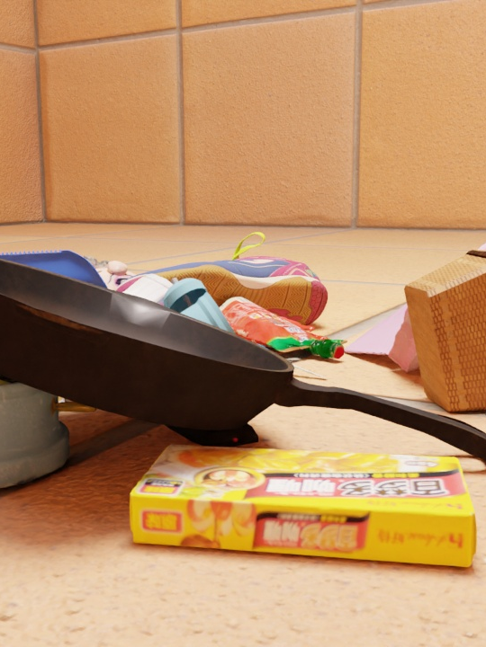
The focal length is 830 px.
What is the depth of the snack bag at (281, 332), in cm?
80.2
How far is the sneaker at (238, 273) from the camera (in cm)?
90.4
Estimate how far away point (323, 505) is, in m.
0.384
